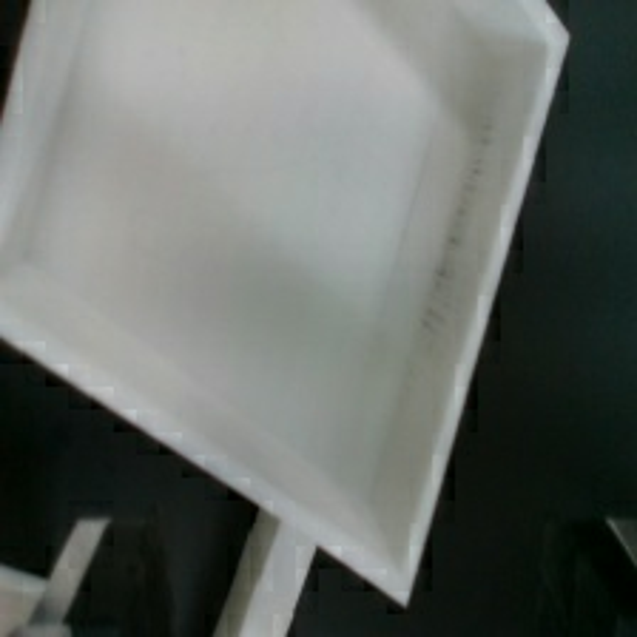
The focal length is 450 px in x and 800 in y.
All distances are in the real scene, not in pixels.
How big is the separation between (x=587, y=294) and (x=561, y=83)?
77 millimetres

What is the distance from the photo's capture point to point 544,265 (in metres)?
0.273

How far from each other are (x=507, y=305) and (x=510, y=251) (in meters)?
0.018

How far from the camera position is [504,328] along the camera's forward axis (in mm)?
270

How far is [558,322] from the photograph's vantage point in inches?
11.04

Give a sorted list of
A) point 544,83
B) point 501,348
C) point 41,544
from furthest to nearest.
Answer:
1. point 501,348
2. point 41,544
3. point 544,83

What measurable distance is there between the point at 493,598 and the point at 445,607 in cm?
3.5

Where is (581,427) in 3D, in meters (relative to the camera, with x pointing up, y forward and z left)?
(-0.042, 0.296, -0.169)

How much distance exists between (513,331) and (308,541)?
0.145 m

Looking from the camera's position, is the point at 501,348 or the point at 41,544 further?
the point at 501,348

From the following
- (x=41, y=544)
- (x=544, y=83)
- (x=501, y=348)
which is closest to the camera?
(x=544, y=83)

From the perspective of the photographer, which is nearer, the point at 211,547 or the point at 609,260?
the point at 211,547

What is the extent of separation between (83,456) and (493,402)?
0.738 feet

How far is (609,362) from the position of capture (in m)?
0.296

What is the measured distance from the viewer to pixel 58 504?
0.698ft

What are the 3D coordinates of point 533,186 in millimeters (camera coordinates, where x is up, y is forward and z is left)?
(42, 264, -123)

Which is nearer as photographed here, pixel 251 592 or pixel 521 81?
pixel 521 81

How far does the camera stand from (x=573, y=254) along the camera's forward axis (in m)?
0.277

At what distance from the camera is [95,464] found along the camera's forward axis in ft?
0.706

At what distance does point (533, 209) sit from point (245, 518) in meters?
0.193

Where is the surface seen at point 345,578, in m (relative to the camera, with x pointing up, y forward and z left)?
(-0.086, 0.260, -0.013)

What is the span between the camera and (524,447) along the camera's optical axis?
284mm

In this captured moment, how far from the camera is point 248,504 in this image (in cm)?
23.9
